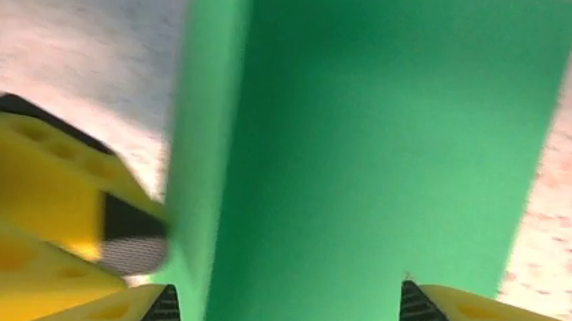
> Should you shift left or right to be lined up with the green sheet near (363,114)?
right
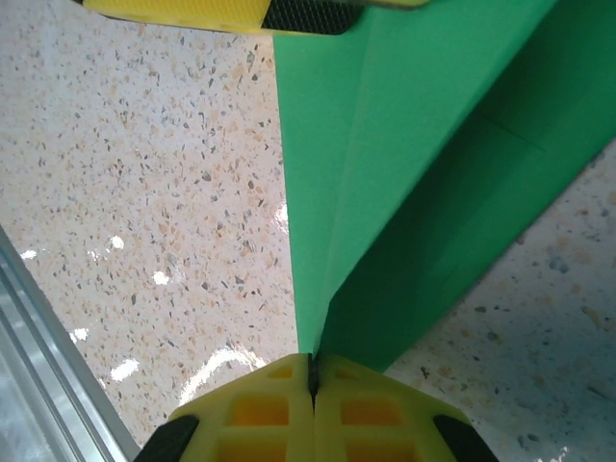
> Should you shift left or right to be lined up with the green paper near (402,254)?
right
